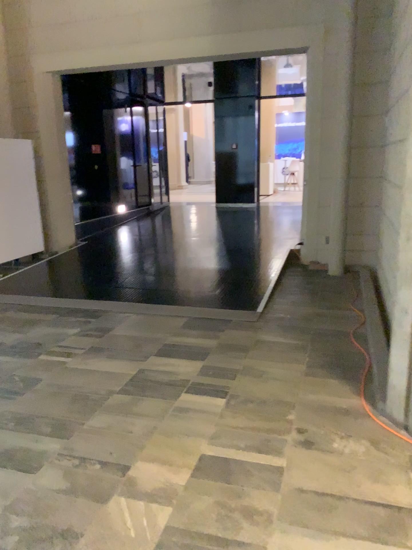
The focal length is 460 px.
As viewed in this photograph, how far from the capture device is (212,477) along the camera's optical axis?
7.40ft

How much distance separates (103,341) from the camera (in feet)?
13.1

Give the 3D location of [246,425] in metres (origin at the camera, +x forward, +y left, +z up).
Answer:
(2.68, -0.25, -0.92)

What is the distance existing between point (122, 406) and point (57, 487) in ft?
2.50

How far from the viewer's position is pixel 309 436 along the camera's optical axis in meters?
2.57

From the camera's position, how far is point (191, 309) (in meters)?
4.78

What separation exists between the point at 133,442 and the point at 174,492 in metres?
0.47

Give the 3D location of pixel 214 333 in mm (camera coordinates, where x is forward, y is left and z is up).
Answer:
(4141, -86, -582)

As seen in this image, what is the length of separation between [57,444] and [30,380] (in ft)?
2.97

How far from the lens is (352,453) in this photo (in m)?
2.41

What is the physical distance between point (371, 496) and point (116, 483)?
3.96 ft

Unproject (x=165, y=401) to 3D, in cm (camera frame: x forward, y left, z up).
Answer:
(296, 26, -86)

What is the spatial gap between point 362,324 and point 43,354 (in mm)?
2797

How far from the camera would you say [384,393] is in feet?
9.22

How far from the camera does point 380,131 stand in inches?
185

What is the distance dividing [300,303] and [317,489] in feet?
9.31

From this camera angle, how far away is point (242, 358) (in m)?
3.59

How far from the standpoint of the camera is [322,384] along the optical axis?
313 cm
